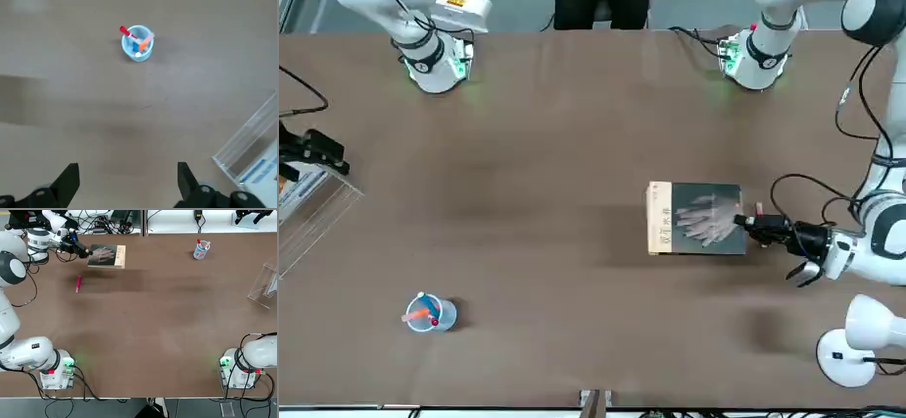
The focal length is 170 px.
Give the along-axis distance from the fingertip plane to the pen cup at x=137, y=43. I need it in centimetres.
38.0 cm
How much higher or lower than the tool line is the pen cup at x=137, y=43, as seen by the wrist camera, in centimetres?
20.0 cm up
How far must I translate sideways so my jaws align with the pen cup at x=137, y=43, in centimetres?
0.2 cm right
